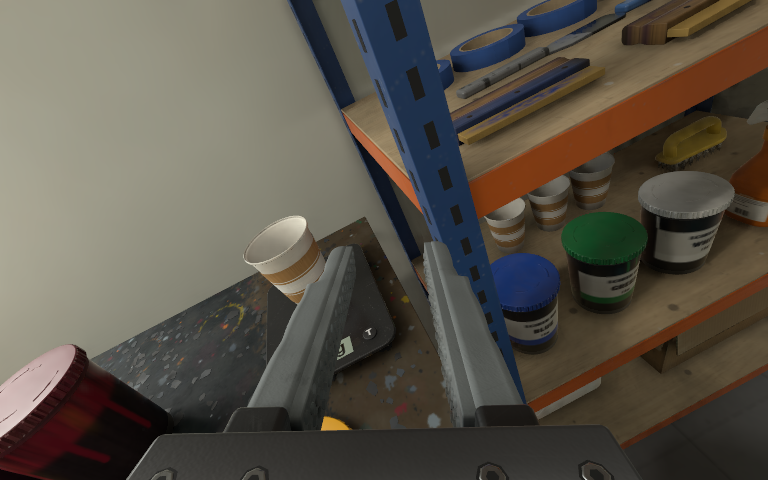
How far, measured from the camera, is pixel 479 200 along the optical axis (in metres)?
0.29

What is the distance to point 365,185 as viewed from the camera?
0.74m

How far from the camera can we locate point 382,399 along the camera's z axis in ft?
1.11

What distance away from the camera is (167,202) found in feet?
2.10

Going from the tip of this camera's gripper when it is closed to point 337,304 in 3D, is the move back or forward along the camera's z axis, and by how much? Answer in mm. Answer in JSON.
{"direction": "back", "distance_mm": 48}

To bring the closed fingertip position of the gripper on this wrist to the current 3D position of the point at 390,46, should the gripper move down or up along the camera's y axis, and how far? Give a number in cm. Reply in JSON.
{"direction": "up", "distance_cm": 13.1}

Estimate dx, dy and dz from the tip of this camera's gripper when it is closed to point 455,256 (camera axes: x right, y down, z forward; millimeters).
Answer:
(65, 6, 142)

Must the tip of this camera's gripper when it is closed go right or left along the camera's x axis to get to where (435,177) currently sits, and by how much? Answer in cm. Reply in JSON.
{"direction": "right", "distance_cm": 3.8}

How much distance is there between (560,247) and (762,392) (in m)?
0.67

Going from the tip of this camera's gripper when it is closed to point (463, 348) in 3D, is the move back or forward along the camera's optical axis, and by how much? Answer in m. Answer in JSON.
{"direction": "back", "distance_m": 0.078}

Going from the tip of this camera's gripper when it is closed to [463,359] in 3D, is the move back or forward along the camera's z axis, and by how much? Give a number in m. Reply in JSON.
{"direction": "back", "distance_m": 0.082}

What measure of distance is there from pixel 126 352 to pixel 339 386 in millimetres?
470

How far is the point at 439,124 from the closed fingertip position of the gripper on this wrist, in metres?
0.12

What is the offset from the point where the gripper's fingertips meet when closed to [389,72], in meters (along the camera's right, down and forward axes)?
(0.001, -0.118, 0.044)

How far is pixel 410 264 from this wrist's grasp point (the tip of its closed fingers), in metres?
0.73

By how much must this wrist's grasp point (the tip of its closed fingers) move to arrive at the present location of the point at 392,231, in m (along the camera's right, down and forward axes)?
(0.019, -0.031, 0.659)

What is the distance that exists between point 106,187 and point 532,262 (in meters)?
0.76

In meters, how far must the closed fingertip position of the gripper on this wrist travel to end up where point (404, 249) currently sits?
0.66

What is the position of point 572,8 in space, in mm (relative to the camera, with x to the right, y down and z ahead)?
(273, -335, 472)

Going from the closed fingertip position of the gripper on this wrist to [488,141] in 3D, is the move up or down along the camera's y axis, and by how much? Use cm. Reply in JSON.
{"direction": "up", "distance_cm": 10.4}
